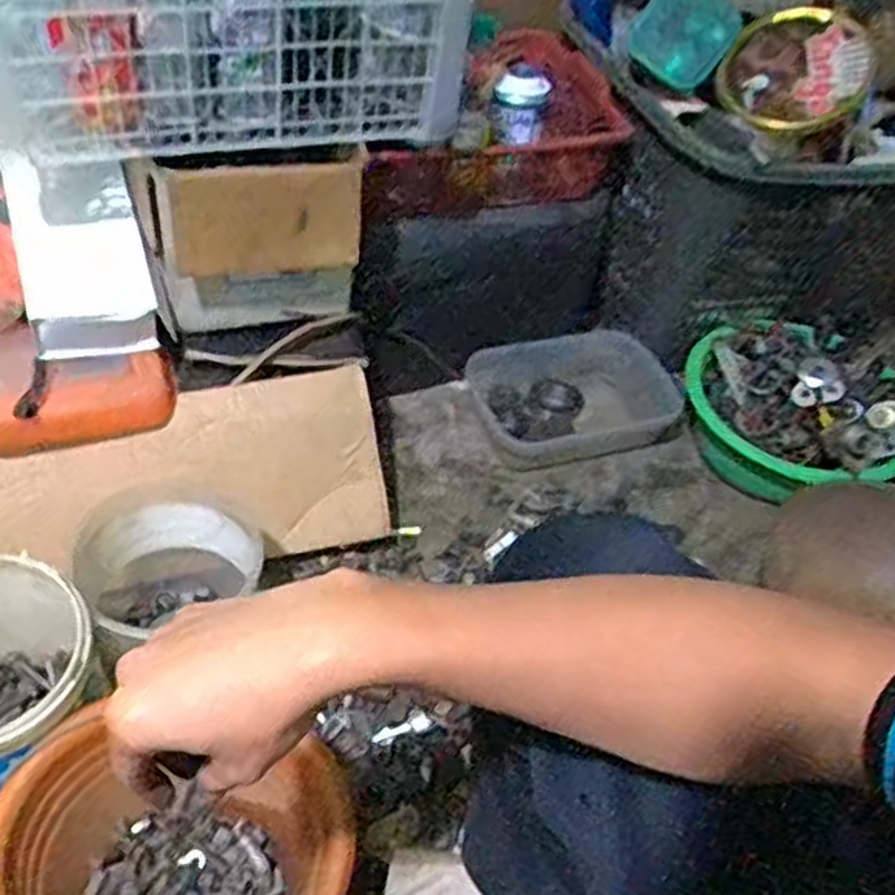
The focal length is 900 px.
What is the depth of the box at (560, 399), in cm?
114.0
